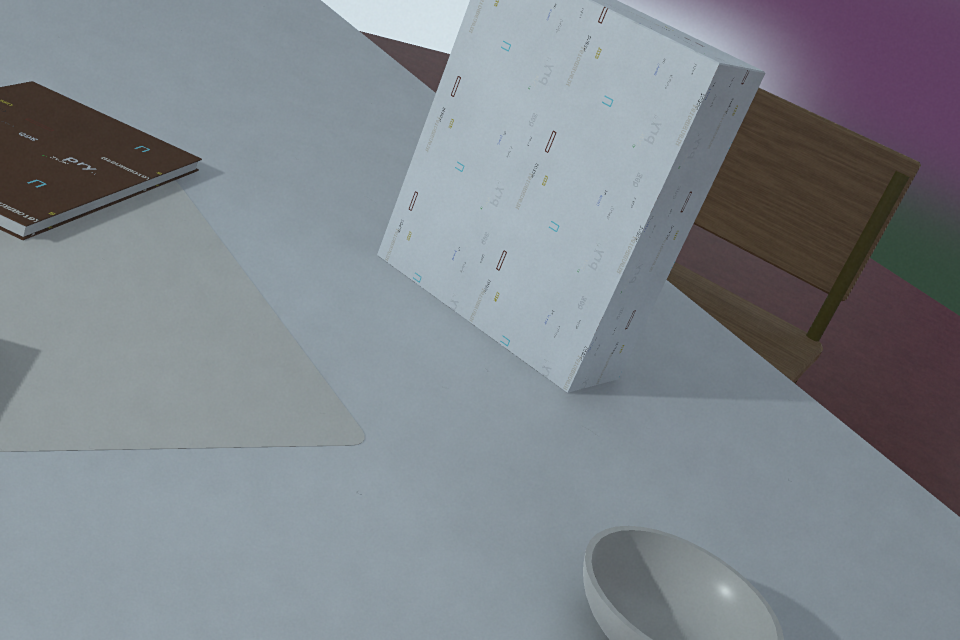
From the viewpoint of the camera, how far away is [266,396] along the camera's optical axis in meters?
0.542

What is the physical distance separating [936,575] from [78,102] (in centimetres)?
62.9

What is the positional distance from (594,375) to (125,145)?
0.342 m

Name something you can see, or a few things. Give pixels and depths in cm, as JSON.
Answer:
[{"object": "box", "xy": [564, 176], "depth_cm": 65.8}]

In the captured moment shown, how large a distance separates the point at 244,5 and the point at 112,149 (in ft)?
2.016

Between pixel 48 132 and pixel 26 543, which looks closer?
pixel 26 543

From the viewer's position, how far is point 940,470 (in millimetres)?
3162

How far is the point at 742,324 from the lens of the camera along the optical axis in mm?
2137

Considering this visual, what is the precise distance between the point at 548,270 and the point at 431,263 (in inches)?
3.60

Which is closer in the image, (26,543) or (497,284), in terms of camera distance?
(26,543)

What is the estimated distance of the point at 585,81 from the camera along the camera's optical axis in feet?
2.111

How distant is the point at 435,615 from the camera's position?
44.3cm

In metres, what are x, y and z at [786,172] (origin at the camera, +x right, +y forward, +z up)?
(0.598, 2.189, 0.288)

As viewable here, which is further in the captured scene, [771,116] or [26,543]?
[771,116]

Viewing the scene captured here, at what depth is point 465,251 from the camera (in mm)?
709

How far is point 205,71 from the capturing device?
99.3 cm

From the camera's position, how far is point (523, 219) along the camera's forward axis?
0.679 meters

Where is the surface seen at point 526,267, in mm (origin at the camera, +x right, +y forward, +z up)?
(28, 681, 32)
